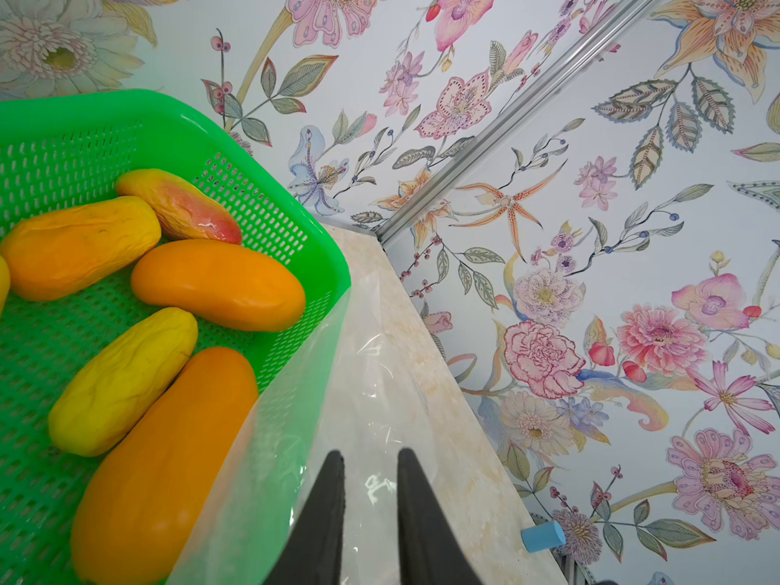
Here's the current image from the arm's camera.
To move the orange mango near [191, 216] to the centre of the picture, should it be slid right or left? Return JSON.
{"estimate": "right"}
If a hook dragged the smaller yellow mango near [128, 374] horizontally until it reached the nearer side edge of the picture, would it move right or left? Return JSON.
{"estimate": "left"}
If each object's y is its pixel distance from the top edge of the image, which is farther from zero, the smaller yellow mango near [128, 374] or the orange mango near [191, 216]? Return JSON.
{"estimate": "the smaller yellow mango"}
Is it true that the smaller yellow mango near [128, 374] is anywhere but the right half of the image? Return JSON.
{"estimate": "yes"}
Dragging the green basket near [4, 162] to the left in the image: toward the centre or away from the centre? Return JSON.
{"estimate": "away from the centre"}
